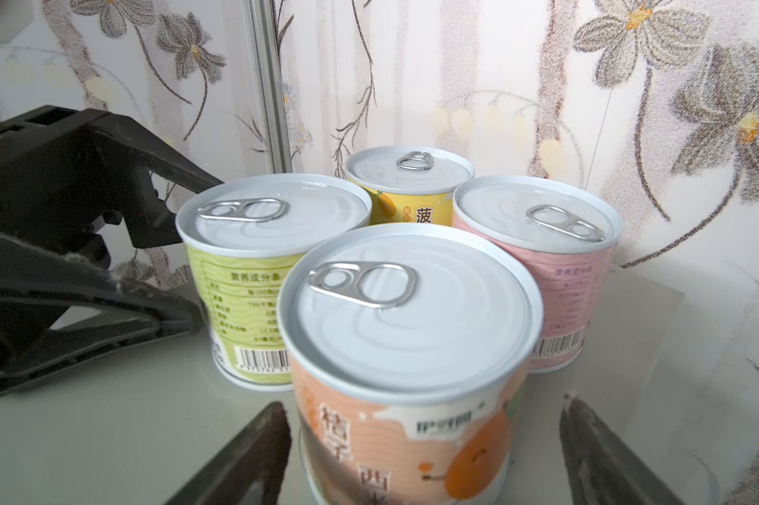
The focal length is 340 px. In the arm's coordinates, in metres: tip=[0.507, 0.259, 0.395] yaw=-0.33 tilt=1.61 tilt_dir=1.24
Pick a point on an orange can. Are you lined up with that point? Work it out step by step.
Orange can: at (410, 315)
Where the gripper would land, going straight down: (420, 422)
Error right in the picture ~ -0.004 m
Error up in the picture ~ 0.011 m
Picture right, in the arm's axes = (cos(yaw), sin(yaw)) = (cos(-0.33), sin(-0.33)) = (0.946, -0.324)
Picture up, in the arm's axes = (-sin(yaw), cos(yaw)) = (0.324, 0.946)
Move = error right * picture right + error up * picture up = -0.004 * (0.946, -0.324) + 0.011 * (0.324, 0.946) = (0.000, 0.012) m
Goal = tip + move = (0.507, 0.259) + (0.000, 0.012) = (0.507, 0.271) m
Distance to move = sqrt(0.000**2 + 0.012**2) = 0.012 m
Lined up (within 0.02 m)? 0.012 < 0.02, so yes
